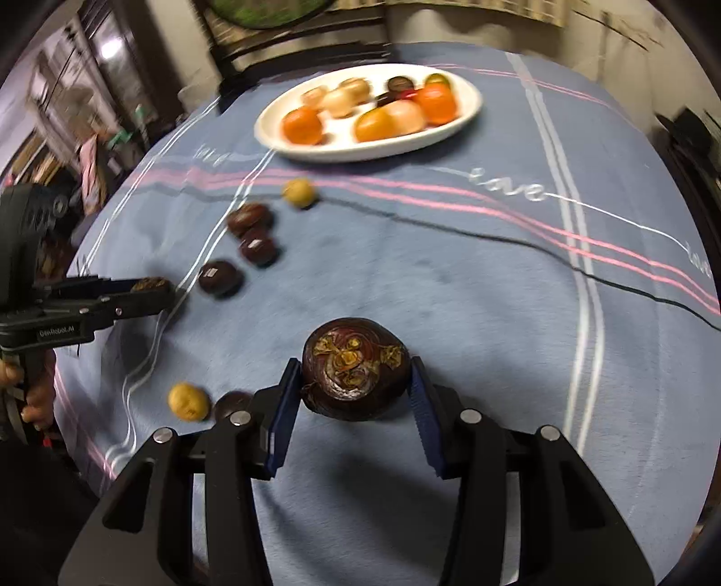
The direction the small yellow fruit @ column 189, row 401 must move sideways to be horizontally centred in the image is right.
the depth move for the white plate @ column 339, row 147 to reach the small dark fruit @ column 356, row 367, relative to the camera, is closer
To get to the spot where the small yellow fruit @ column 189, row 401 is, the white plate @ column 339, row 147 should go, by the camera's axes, 93 mm to the left, 188 mm down and 57 mm back.
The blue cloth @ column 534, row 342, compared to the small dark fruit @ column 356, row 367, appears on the right side in the image.
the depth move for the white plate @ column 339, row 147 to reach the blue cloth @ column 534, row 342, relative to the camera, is closer
